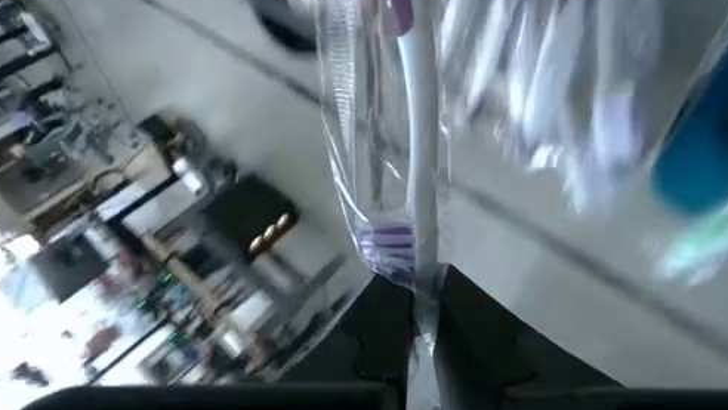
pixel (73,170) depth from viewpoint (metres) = 5.00
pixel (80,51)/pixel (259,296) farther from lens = pixel (80,51)
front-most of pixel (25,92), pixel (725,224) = pixel (725,224)
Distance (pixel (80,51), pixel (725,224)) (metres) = 5.68
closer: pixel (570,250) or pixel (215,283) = pixel (570,250)
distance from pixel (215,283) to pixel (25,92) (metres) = 3.72
